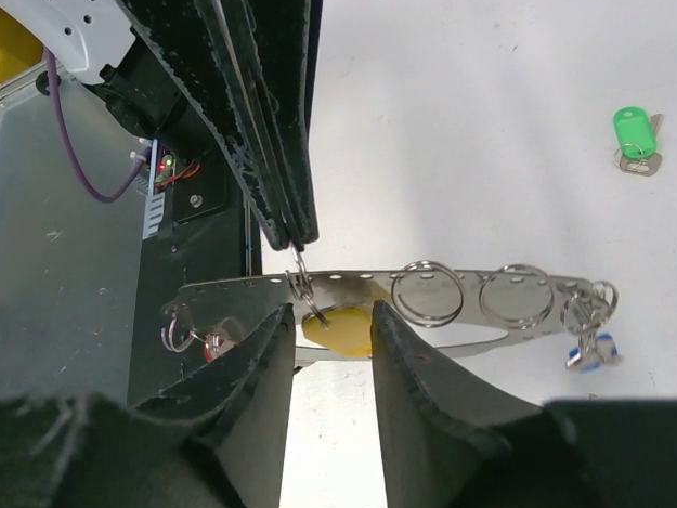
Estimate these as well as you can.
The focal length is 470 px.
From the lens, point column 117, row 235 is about 0.542m away.
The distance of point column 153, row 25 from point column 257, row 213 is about 0.051m.
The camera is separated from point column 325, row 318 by 0.151m.
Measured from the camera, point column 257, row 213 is 0.127m away.
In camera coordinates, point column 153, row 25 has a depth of 0.090m.
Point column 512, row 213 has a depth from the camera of 0.365m.
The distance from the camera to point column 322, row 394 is 0.370m.
